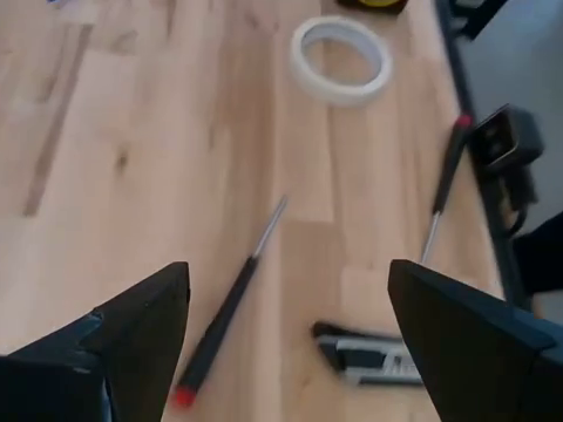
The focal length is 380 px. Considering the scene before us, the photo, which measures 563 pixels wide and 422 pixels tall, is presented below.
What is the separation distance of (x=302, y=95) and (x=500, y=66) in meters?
1.747

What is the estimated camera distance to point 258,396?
9.62 inches

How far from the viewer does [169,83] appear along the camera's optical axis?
33.0 cm

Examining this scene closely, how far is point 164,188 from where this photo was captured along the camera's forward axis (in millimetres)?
289

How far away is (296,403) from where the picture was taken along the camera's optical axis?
248 mm

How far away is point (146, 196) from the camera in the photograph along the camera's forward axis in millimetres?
283

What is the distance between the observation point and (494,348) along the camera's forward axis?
6.8 cm

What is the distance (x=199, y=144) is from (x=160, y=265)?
0.107 m

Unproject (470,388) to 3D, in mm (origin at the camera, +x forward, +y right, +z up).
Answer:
(75, 36, -34)

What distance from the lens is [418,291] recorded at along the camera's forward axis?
92 mm

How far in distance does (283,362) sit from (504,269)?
205mm

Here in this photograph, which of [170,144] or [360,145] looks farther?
[360,145]

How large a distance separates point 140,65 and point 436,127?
0.284 m

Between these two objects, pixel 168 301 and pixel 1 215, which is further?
pixel 1 215

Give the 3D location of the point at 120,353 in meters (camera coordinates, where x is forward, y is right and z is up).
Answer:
(0.062, -0.027, -0.024)

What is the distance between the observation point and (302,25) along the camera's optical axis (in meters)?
0.370

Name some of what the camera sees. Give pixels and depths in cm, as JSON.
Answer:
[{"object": "screwdriver", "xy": [228, 317], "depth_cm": 25.3}]

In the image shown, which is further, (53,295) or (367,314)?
(367,314)
